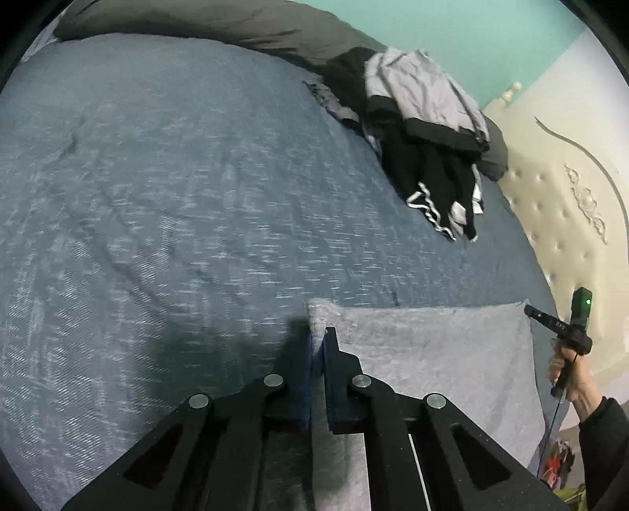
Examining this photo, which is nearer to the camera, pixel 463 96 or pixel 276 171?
pixel 276 171

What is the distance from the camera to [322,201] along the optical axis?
240mm

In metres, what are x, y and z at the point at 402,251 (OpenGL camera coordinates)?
(0.102, 0.021, -0.272)

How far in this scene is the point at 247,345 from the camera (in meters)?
0.141

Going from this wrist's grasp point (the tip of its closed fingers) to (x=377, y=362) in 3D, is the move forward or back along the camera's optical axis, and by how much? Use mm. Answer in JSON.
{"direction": "forward", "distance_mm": 40}

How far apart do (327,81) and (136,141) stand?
40.2cm

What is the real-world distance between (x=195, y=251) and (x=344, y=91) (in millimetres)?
416

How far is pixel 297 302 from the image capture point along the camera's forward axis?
6.82 inches

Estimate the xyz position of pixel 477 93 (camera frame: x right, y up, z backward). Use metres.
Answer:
(0.795, 0.865, -0.755)

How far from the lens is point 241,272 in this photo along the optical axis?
162 mm

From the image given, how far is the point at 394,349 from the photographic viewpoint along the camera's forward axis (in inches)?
7.19

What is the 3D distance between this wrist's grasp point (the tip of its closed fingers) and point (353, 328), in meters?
0.052

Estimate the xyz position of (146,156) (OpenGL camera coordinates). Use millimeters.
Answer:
(-146, 97, -156)

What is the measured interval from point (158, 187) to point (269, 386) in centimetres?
16.7

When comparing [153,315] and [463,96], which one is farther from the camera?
[463,96]

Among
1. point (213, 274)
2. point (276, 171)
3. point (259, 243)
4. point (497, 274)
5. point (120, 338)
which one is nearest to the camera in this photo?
point (120, 338)

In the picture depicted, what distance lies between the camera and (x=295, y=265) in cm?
18.7

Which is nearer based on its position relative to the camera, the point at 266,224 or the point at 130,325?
the point at 130,325

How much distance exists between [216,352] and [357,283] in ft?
0.431

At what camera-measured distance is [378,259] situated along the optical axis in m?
0.242

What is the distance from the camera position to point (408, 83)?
0.326 m

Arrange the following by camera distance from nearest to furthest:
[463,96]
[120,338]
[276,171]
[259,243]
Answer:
[120,338], [259,243], [276,171], [463,96]

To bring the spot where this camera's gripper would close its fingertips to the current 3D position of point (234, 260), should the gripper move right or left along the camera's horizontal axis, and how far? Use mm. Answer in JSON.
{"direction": "left", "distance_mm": 56}

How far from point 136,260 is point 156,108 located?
7.55 inches

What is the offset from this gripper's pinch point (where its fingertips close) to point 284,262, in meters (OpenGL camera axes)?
(-0.023, 0.040, -0.053)

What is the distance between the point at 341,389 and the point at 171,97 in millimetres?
331

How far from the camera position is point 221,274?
15.3 cm
